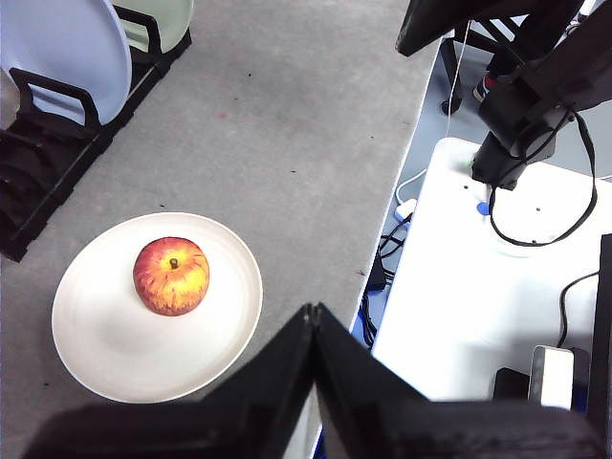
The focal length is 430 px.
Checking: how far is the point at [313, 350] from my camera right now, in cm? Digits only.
11.2
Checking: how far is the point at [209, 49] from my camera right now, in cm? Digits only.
66.5
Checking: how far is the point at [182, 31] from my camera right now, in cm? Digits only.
59.6
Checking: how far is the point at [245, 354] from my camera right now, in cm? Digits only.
43.9
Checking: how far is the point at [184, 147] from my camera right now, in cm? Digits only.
56.6
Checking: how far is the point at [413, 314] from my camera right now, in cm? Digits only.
47.7
